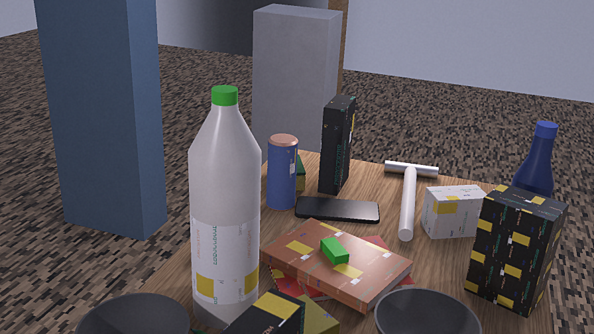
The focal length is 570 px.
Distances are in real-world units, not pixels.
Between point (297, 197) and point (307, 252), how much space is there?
23.4 cm

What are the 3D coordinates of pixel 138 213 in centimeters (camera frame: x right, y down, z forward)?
(-68.9, 20.0, 245.8)

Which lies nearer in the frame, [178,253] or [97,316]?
[97,316]

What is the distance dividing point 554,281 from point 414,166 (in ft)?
5.11

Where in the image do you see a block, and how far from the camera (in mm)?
(334, 250), 838 mm

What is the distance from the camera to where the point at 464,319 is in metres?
0.73

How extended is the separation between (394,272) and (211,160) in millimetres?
340

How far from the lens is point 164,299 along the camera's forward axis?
72.4cm

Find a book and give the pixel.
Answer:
[341, 279]

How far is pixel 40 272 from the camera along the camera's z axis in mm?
2277

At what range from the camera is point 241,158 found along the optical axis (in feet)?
2.12

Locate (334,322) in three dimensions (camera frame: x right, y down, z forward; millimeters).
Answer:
(47, 197, 716)

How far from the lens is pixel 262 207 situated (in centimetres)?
103.8

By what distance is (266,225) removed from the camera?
0.98 meters

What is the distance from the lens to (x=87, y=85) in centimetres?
228.2

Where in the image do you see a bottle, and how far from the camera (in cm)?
(224,213), 66.4 cm

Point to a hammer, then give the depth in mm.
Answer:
(409, 192), 1064 mm

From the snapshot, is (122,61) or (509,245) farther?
(122,61)

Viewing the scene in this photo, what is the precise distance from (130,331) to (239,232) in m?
0.20

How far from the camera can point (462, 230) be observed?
3.174 ft

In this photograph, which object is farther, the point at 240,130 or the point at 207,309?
the point at 207,309
